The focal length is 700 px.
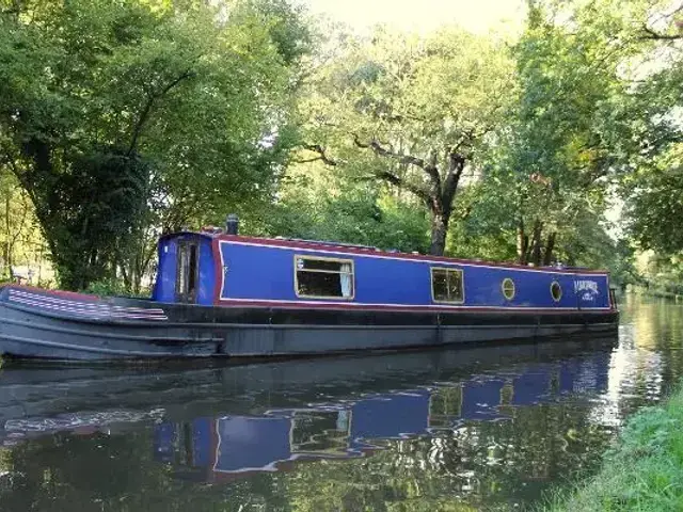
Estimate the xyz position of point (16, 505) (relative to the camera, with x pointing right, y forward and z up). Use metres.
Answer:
(-2.35, 5.05, -1.80)

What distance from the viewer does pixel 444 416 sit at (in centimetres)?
857

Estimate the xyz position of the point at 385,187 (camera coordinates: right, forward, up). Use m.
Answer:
(1.64, 25.86, 2.54)

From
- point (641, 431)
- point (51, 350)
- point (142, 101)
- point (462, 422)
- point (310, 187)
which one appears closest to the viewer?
point (641, 431)

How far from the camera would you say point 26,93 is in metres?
11.2

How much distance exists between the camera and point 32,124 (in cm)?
1260

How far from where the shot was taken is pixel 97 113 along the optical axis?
1384cm

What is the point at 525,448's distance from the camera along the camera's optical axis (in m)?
6.96

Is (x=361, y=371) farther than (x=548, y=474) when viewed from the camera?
Yes

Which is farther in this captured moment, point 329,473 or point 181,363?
point 181,363

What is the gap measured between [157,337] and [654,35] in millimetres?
9492

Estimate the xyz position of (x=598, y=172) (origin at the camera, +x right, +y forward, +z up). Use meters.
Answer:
(5.06, 13.82, 1.65)

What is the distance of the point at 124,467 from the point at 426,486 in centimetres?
259

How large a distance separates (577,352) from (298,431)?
10.6m

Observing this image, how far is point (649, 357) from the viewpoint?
15.1 m

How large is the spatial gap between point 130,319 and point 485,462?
6815mm

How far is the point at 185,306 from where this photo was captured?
1180 cm

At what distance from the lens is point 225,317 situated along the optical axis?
40.1ft

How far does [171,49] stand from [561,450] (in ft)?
31.4

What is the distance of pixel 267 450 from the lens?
265 inches

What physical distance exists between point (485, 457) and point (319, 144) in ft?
57.3

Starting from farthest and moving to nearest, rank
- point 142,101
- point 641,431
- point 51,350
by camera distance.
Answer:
point 142,101, point 51,350, point 641,431
